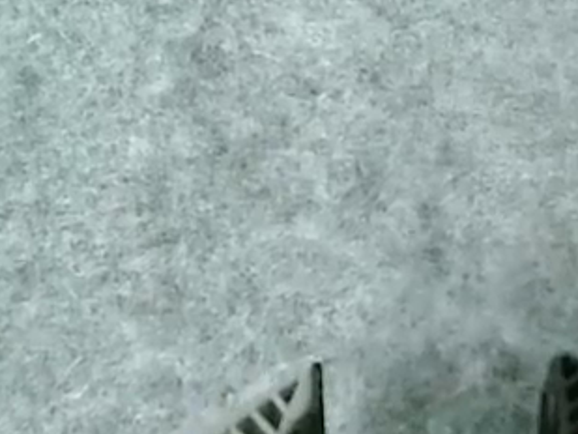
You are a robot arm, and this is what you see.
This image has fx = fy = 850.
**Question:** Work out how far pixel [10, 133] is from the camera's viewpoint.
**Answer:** 18 cm.

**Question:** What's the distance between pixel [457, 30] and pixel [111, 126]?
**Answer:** 7 cm.

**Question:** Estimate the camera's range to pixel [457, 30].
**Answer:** 16 cm.

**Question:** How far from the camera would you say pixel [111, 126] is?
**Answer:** 17 cm.

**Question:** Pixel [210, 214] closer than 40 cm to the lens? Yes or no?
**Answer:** Yes.

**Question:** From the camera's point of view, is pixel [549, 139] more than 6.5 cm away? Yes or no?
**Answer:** Yes.

